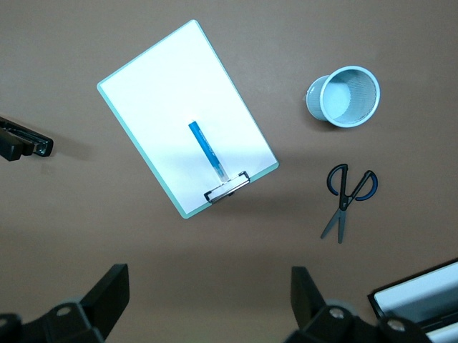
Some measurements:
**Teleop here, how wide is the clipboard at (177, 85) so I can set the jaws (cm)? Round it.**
Roughly 22 cm.

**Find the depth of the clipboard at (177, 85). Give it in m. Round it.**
Depth: 0.51 m.

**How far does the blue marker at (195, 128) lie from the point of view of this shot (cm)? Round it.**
Close to 51 cm.

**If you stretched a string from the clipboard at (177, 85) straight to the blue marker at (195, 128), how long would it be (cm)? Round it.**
9 cm

